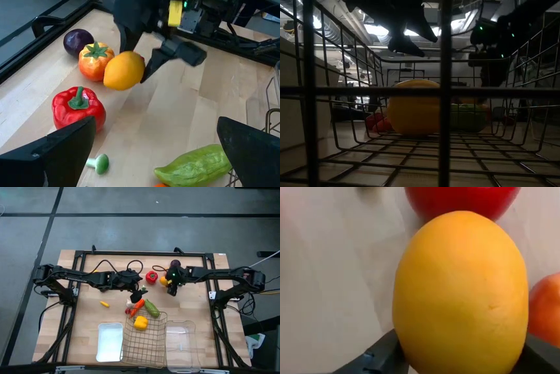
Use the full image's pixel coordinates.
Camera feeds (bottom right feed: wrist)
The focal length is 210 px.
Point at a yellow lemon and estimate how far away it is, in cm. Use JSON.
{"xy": [459, 298], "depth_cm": 6.7}
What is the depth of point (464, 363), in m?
0.069
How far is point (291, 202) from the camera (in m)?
0.180
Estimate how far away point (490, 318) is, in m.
0.067
